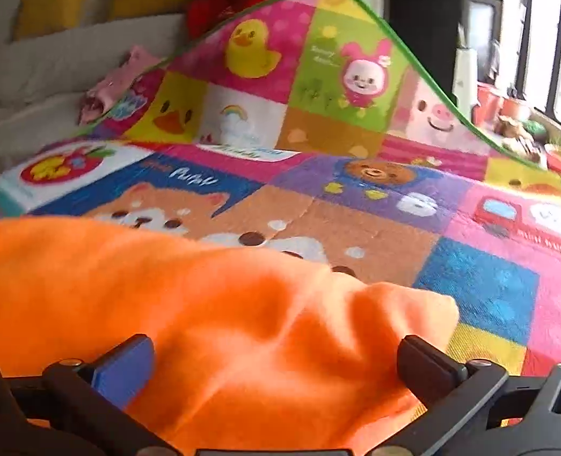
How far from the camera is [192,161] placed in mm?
494

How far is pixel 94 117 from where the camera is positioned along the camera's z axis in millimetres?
969

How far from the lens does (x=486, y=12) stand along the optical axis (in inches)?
117.63

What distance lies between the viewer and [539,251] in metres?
0.318

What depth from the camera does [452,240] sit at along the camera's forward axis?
0.332 metres

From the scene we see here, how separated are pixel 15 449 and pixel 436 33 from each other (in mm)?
1354

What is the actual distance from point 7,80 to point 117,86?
898 mm

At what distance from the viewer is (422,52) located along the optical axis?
44.36 inches

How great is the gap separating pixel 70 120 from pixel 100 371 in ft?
3.726

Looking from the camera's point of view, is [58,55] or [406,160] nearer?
[406,160]

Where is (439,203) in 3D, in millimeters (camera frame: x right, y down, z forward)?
(164, -26, 390)

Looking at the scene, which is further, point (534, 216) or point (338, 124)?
point (338, 124)

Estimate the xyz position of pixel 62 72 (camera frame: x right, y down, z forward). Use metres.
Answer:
(-0.897, -0.654, 1.388)

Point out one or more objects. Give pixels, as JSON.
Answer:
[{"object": "garment", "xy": [162, 301]}]

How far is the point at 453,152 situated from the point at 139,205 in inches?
20.89

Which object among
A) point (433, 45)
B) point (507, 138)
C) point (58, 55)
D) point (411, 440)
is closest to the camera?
point (411, 440)

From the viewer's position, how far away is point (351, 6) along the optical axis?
2.101ft

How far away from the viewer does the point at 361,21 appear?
648 millimetres
